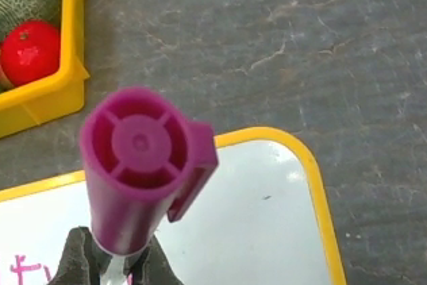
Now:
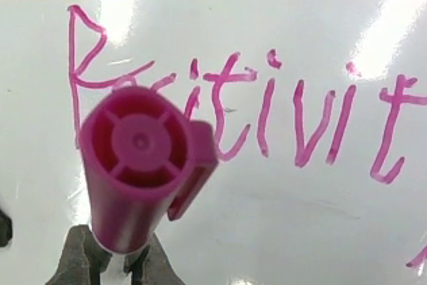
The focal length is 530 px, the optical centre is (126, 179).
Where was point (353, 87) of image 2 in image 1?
out of view
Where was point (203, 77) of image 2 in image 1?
out of view
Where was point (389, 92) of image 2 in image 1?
[15, 266]
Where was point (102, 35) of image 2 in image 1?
out of view
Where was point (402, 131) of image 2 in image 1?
out of view
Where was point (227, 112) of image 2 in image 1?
out of view
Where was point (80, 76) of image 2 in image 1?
out of view
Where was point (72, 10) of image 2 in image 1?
out of view
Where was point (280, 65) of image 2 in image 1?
out of view
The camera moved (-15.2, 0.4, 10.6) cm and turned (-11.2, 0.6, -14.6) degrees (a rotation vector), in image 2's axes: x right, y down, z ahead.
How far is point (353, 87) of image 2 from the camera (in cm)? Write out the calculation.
Same point in image 1: out of view, so can't triangulate
Depth by eye ≈ 17.9 cm
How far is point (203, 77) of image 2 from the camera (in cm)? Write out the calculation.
Same point in image 1: out of view, so can't triangulate
Depth by eye ≈ 19.7 cm
